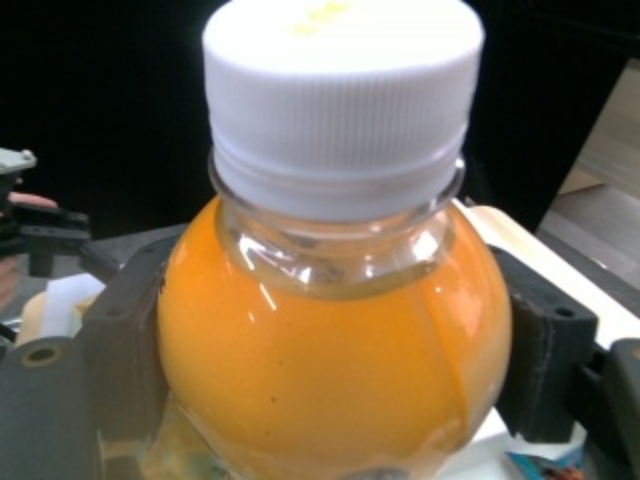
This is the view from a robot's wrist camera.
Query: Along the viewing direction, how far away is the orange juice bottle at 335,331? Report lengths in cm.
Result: 6.1
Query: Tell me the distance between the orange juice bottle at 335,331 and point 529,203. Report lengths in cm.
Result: 145.2
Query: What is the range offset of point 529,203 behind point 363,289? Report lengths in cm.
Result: 130.7
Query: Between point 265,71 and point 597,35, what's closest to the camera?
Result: point 265,71
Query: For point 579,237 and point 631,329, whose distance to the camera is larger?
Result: point 579,237
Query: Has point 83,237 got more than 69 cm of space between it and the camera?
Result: No.
